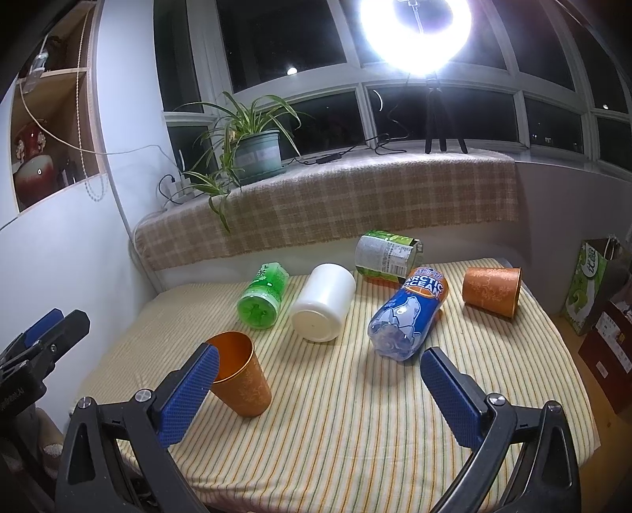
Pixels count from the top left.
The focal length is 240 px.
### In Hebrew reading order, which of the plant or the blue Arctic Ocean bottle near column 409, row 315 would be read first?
The blue Arctic Ocean bottle.

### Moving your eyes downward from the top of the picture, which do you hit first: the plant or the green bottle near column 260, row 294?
The plant.

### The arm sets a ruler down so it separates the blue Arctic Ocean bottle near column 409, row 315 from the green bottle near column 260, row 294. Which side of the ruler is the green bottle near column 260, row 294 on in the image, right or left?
Left.

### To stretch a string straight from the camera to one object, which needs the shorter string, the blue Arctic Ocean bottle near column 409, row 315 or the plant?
The blue Arctic Ocean bottle.

